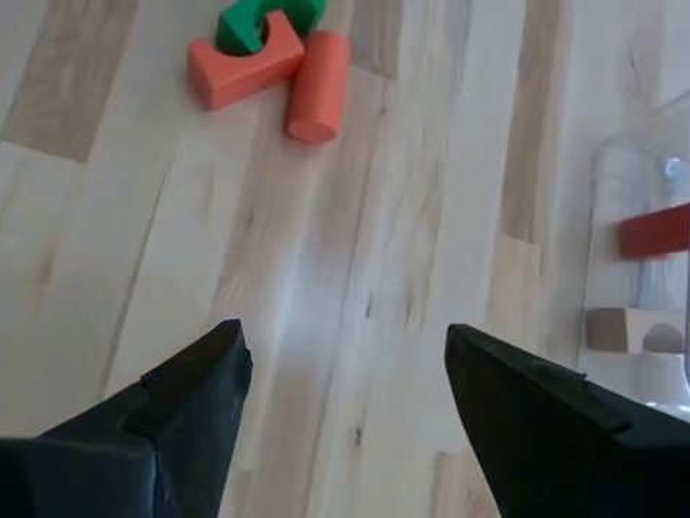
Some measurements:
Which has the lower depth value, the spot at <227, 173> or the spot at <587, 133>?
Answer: The spot at <227, 173> is closer.
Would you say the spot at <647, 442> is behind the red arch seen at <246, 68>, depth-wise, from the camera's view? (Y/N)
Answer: N
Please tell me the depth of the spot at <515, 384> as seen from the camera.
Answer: Its depth is about 8.0 centimetres.
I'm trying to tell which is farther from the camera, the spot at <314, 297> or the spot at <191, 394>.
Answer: That's the spot at <314, 297>.
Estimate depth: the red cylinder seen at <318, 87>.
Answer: It's 27.3 centimetres away.
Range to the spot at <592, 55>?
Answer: Somewhere near 38.5 centimetres.
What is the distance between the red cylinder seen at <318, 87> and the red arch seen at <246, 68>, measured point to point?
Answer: That's roughly 4.3 centimetres.
